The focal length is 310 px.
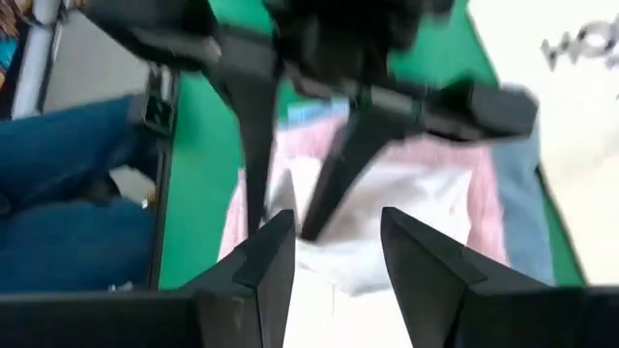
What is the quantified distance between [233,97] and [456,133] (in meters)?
0.105

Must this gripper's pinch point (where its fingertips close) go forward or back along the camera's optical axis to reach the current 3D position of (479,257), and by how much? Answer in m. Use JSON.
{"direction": "back", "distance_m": 0.040}

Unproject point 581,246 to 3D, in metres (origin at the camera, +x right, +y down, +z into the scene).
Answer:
(0.230, 0.061, 0.260)

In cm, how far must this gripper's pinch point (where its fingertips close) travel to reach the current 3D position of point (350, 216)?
8.4

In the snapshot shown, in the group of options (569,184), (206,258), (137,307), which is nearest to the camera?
(137,307)

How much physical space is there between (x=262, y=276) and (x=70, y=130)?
728mm

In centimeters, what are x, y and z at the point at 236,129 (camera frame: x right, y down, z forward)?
(-8.8, -5.6, 38.4)

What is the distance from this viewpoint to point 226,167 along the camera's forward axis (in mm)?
376

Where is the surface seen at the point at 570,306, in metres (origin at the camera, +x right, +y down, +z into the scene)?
(0.032, 0.016, 0.038)

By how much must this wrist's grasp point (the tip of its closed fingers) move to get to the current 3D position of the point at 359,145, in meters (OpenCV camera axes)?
(0.012, -0.031, 0.027)

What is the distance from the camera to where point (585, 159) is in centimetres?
27.3

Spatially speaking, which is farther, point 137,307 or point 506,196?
point 506,196

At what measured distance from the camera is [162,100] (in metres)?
0.388

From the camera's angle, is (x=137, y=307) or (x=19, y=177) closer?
(x=137, y=307)

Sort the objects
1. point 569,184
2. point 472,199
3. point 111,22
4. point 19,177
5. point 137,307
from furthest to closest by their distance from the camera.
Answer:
1. point 19,177
2. point 569,184
3. point 472,199
4. point 111,22
5. point 137,307

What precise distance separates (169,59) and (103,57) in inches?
61.68

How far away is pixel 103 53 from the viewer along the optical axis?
139.4 centimetres

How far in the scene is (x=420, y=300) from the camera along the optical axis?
0.077 m

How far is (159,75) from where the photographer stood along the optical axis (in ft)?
1.326

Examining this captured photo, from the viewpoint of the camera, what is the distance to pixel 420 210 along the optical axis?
0.186 m

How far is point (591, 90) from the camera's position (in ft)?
0.932

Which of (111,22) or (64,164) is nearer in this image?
(111,22)

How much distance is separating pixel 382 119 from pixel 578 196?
0.818ft

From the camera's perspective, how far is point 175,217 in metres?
0.380

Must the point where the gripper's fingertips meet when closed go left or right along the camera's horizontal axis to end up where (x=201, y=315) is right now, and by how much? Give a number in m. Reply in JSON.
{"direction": "left", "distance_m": 0.023}

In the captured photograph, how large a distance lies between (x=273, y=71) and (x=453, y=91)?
0.082m

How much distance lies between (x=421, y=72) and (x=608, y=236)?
0.722 feet
